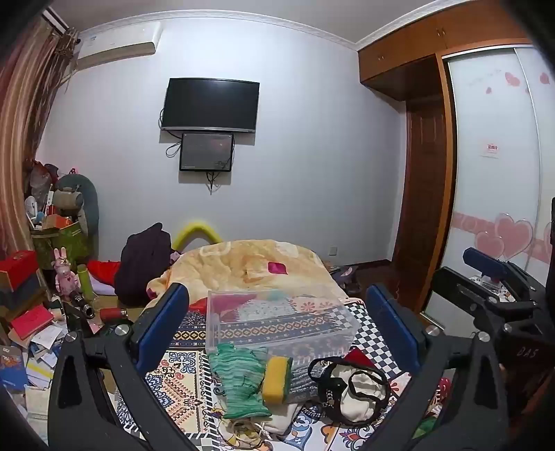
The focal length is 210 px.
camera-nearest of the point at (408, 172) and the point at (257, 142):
The point at (257, 142)
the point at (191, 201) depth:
1.55 metres
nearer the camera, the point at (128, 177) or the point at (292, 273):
The point at (292, 273)
